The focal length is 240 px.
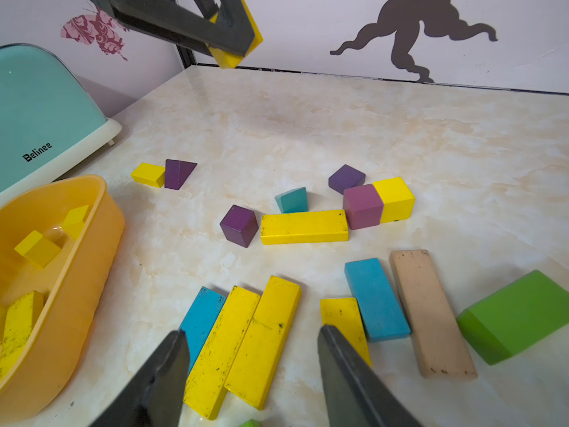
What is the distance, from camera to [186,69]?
0.657 metres

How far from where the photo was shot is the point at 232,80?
55.9 centimetres

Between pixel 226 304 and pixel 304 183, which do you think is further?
pixel 304 183

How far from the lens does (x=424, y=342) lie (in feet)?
0.622

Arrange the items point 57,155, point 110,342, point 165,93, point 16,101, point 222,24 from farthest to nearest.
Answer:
point 165,93 → point 57,155 → point 16,101 → point 110,342 → point 222,24

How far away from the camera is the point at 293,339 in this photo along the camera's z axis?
0.692ft

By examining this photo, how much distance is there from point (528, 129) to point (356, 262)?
284 mm

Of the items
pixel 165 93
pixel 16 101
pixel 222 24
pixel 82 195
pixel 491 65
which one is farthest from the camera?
pixel 165 93

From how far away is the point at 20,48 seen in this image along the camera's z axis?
314 millimetres

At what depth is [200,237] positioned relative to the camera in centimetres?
28.6

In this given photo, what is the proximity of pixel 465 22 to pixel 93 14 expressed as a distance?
737 mm

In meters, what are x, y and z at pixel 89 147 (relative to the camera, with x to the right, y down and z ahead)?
(-0.367, -0.116, 0.406)

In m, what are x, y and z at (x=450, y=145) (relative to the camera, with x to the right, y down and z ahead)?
(0.206, -0.080, 0.332)

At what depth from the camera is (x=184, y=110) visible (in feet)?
1.645

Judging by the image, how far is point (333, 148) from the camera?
0.359m

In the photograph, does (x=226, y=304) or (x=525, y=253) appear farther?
(x=525, y=253)

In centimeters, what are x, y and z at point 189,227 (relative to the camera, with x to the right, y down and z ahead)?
(-12.3, 1.6, 29.8)

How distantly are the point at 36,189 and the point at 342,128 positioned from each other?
1.450 ft

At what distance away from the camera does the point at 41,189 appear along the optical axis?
0.930ft

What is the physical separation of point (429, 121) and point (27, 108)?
618 millimetres

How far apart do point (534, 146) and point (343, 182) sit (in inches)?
8.61

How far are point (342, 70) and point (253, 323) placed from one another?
1.654 ft

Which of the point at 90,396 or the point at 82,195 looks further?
the point at 82,195
